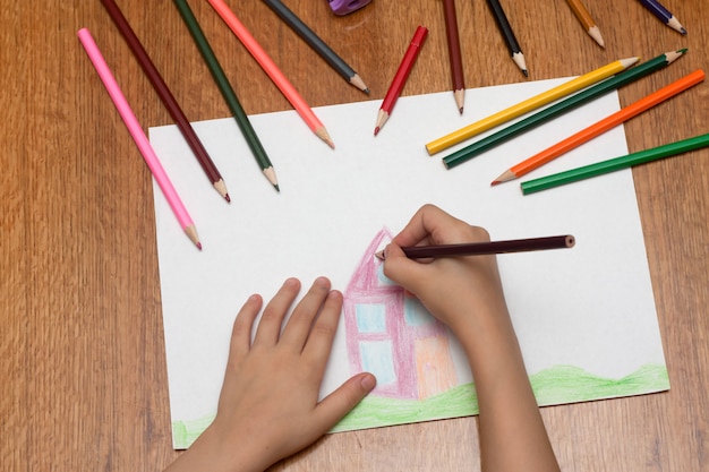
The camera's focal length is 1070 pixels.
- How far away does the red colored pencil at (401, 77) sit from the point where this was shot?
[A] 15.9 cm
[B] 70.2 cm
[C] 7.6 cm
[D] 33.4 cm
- [B] 70.2 cm
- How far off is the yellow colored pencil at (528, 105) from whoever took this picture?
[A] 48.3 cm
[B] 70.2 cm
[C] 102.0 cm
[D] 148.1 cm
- [B] 70.2 cm
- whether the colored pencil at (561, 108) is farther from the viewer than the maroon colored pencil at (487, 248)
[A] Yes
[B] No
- [A] Yes
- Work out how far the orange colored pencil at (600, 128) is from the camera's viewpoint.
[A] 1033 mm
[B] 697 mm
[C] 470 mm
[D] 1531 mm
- [B] 697 mm
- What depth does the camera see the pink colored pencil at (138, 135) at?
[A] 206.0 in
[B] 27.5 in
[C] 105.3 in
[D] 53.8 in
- [B] 27.5 in
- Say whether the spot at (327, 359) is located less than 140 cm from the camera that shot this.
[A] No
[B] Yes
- [B] Yes
